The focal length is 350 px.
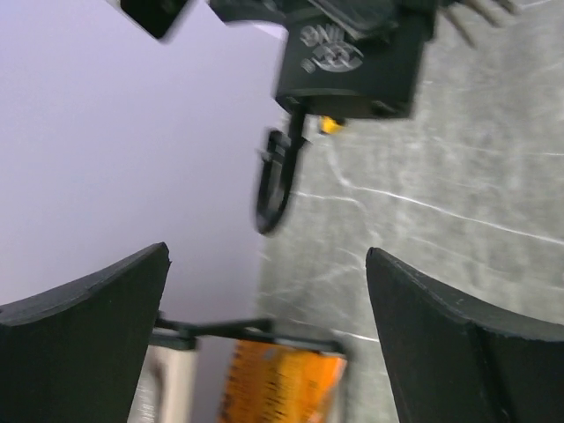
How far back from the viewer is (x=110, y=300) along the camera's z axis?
0.327 ft

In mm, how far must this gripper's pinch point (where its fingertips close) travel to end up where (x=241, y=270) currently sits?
617

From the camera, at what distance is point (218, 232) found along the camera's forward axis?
0.73 meters

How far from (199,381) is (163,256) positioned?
2.120 feet

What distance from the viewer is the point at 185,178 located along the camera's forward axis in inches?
28.01

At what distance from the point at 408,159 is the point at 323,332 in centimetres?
28.2

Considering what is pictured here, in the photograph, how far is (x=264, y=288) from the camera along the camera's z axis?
717 millimetres

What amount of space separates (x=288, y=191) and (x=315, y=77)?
1.72 inches

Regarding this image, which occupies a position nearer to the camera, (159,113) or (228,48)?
(159,113)

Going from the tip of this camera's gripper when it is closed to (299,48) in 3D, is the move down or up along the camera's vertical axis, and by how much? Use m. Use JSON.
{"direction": "up", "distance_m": 0.080}

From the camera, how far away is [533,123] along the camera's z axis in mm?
326

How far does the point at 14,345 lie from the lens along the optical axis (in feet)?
0.21

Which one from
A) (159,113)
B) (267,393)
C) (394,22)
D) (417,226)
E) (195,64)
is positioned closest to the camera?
(394,22)

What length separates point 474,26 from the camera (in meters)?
0.41

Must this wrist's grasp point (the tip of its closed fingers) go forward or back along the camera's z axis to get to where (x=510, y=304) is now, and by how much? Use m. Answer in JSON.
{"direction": "forward", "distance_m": 0.162}

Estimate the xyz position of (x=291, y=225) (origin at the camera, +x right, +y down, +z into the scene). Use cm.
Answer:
(2.0, 2.2, 67.9)

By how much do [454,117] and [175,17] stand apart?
0.33 meters

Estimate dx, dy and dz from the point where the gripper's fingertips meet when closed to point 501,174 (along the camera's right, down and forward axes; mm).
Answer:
(228, -57, 193)

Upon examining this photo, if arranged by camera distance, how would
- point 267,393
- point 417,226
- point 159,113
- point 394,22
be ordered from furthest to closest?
1. point 159,113
2. point 267,393
3. point 417,226
4. point 394,22

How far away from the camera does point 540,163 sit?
0.31 metres

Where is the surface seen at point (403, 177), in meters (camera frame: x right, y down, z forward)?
(0.162, -0.048, 0.456)

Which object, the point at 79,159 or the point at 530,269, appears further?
the point at 79,159

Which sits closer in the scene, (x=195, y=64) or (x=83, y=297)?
(x=83, y=297)

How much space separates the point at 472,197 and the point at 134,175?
573 mm

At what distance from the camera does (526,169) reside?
0.32m

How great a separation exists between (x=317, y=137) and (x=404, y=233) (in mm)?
301

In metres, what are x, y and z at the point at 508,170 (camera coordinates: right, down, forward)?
(0.225, -0.043, 0.338)
